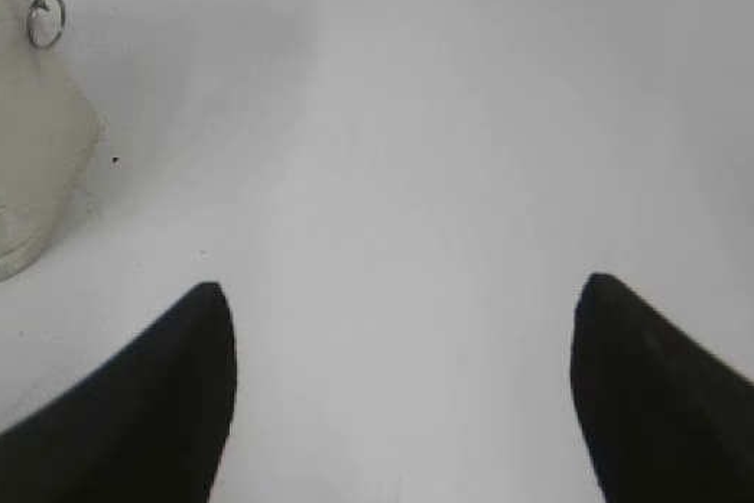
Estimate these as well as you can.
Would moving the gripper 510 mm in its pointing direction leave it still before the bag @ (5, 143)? No
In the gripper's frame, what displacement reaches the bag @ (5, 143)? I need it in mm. Move 183 mm left, 45 mm down and 218 mm forward.
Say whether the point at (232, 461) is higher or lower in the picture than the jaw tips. In the picture, the point at (232, 461) appears lower than the jaw tips.
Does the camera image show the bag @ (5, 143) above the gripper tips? Yes.
